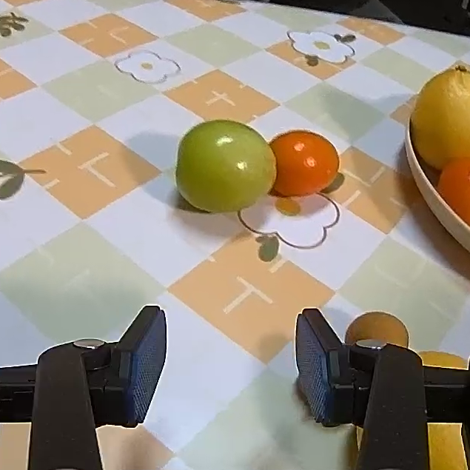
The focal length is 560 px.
Query: To make the lemon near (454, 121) bump the orange near (306, 158) by a sideways shove, should the shove go leftward or rightward, as the camera sees it?
A) rightward
B) leftward
Result: B
Query: Would moving the orange near (306, 158) a bit to the right, as the camera sees it, bring it sideways closer to the lemon?
A) no
B) yes
Result: B
